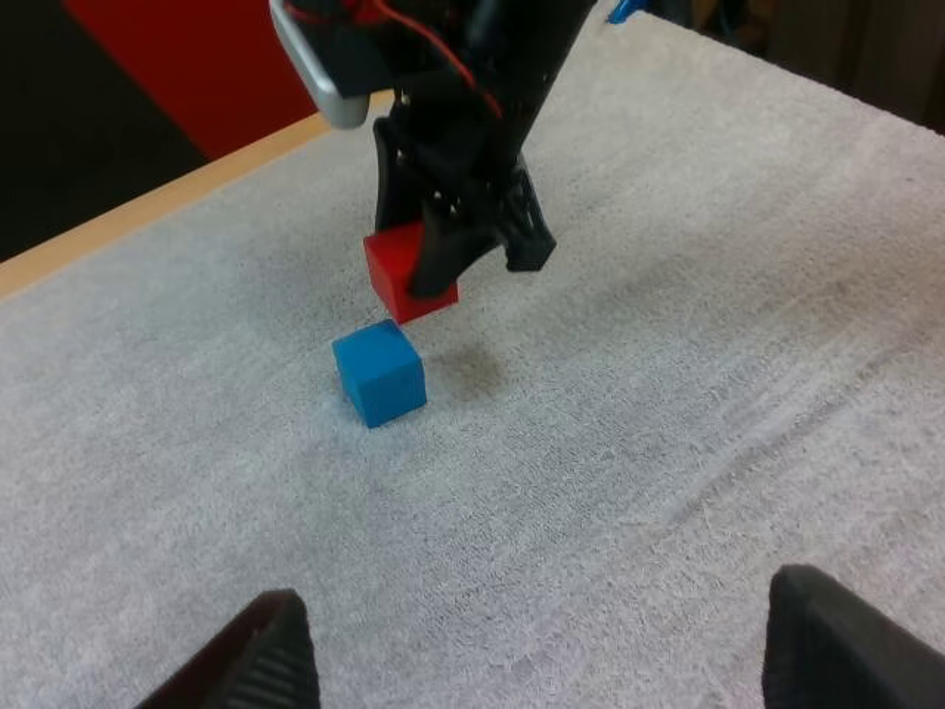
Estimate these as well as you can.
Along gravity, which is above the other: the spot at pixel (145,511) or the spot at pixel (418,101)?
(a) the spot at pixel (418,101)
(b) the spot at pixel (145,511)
a
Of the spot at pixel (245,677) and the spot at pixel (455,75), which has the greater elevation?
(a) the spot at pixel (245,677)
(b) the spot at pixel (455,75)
a
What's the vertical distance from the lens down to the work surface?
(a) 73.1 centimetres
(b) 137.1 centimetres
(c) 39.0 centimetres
c
